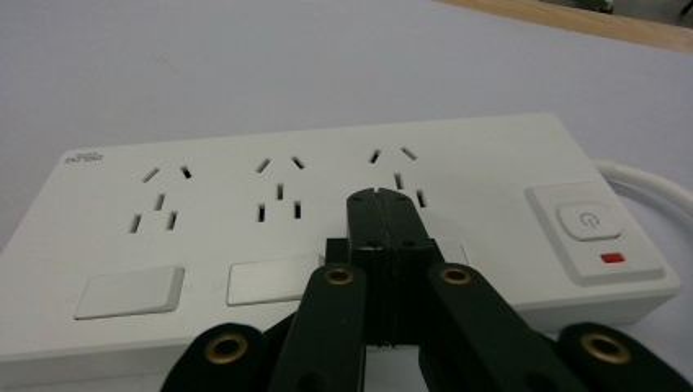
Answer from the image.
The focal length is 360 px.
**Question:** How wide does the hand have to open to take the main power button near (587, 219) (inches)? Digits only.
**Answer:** 0.8

